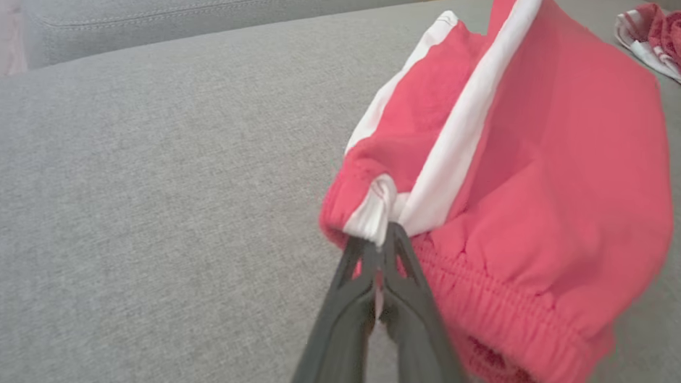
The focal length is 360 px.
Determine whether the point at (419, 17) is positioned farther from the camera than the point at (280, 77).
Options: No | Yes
Yes
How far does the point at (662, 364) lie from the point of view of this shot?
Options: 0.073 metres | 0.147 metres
0.147 metres
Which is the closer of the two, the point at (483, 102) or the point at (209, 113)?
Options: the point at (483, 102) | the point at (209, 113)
the point at (483, 102)
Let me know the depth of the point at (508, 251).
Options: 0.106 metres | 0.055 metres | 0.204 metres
0.106 metres
